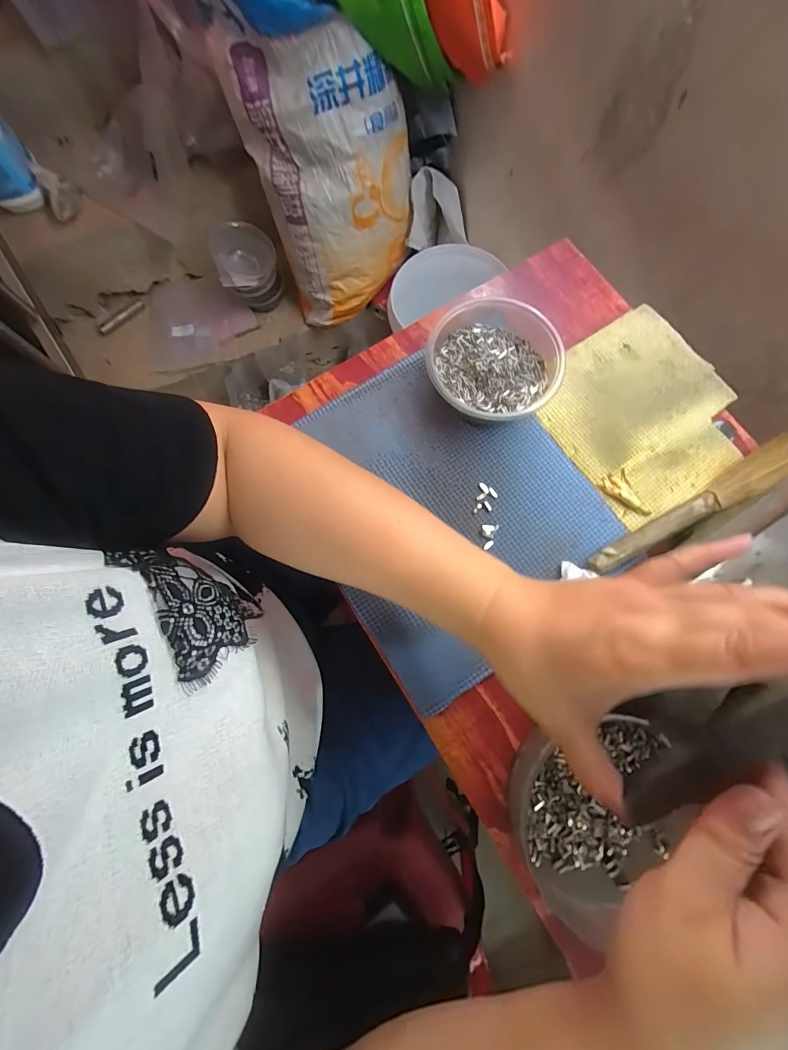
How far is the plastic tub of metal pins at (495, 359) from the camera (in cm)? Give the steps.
Edge pixels: (425, 359), (565, 359)
Actual span ~ 12.4 cm
Span in the image = 565 - 425 = 140 px
Focal length ~ 410 px
Distance from the camera = focal length * actual span / span in the image = 410 * 12.4 / 140 = 36.3 cm
